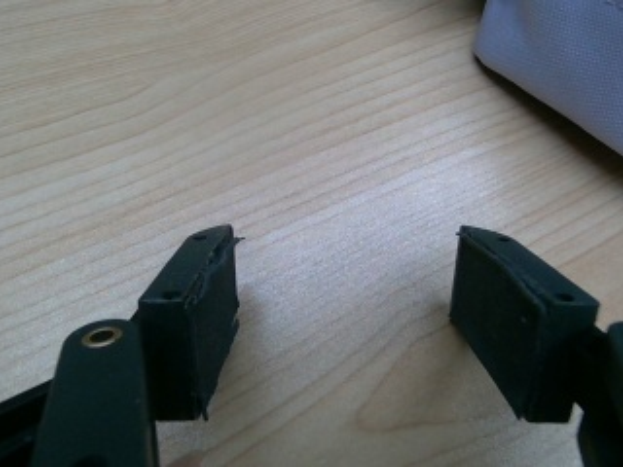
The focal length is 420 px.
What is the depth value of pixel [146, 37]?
16.5 cm
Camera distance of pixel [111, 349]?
6.2 cm
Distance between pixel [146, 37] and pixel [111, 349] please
14.4 cm
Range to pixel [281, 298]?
11.0 cm
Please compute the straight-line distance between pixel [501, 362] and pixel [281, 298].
5.4 cm
